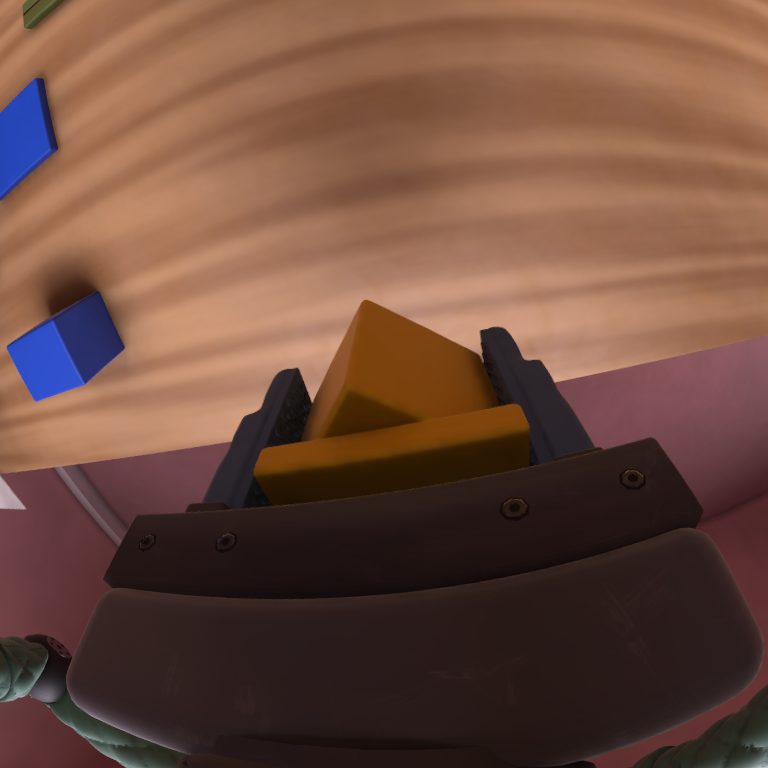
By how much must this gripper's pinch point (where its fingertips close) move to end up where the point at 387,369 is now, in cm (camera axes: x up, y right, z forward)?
(-0.2, -0.2, -5.2)

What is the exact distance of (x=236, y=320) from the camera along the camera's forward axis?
243 mm

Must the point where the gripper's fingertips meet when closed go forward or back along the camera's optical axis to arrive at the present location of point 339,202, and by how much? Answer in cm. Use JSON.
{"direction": "forward", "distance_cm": 5.2}

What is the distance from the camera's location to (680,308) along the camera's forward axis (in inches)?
8.93

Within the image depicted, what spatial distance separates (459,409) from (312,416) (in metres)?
0.053

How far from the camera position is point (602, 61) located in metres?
0.149

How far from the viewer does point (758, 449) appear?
1.284 metres

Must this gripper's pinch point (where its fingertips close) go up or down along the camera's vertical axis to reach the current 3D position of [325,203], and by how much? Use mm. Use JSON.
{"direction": "up", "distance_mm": 97}

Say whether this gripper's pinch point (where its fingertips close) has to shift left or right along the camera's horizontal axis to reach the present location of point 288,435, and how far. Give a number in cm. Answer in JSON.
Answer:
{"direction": "left", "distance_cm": 3.5}

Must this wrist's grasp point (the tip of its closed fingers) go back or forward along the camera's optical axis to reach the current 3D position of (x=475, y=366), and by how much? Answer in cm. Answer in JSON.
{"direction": "back", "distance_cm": 1.9}

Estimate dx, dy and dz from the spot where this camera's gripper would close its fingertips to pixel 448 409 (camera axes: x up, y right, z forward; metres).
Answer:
(-0.012, 0.013, -0.054)

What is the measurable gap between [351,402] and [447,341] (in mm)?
63

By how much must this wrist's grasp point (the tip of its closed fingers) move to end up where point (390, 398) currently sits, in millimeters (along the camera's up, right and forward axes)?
(-9, -2, -63)

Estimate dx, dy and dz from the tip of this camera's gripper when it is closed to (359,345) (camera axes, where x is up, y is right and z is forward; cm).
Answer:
(0.5, -1.0, -4.8)

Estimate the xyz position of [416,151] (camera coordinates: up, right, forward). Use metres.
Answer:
(0.127, 0.018, 0.189)

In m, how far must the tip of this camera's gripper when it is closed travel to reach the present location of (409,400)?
0.060

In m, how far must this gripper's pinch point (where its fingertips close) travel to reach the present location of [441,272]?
0.099

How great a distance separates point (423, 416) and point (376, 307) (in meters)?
0.056

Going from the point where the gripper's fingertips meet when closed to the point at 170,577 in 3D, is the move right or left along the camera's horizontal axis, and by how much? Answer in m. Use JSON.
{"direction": "left", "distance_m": 0.042}

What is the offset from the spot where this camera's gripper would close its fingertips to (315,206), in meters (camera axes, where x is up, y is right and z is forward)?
(0.096, -0.042, 0.053)
